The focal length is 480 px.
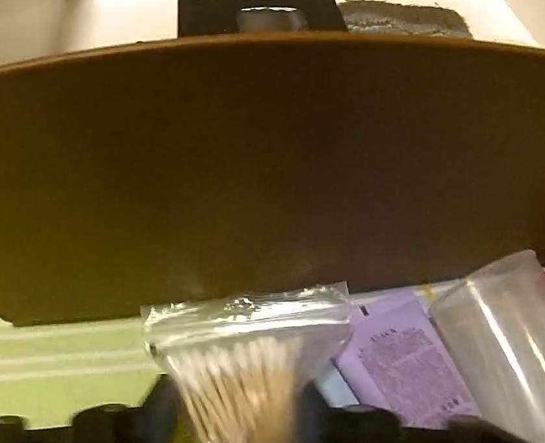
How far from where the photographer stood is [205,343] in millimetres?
146

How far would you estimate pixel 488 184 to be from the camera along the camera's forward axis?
0.131m

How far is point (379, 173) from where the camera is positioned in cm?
12.0

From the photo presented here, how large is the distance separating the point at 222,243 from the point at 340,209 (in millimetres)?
35

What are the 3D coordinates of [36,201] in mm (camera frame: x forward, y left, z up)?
(108, 57, 6)

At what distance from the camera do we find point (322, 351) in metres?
0.153

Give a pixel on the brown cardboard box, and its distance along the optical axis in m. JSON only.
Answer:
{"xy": [249, 151], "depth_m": 0.106}

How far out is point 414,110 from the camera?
0.333 ft

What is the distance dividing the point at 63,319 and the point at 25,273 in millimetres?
39

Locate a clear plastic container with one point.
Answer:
(516, 346)

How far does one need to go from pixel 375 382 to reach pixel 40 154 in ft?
0.406

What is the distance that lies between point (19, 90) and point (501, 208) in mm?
137

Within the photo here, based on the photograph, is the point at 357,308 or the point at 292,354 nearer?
the point at 292,354

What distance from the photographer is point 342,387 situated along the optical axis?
158 millimetres

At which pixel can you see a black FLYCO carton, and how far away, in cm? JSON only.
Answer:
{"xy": [260, 8], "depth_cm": 21.2}

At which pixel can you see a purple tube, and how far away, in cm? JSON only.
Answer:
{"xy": [405, 366], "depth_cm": 15.7}

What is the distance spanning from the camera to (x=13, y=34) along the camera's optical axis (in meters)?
0.192

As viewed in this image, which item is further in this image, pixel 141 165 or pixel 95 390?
pixel 95 390

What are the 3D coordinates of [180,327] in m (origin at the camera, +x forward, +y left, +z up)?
(0.154, 0.030, -0.034)

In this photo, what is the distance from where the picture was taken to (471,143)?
0.114 metres
